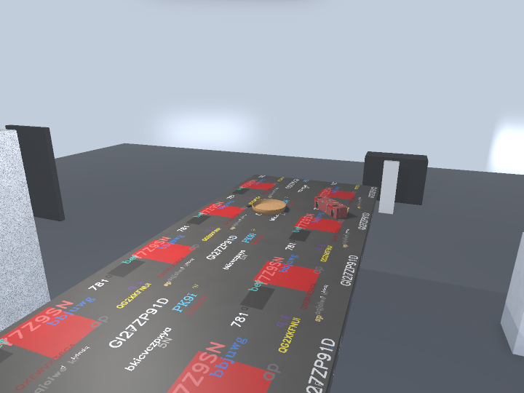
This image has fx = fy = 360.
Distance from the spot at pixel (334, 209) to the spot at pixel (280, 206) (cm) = 17.9
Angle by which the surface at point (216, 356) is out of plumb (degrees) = 90
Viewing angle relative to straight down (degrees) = 72
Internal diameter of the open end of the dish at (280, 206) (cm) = 10.4
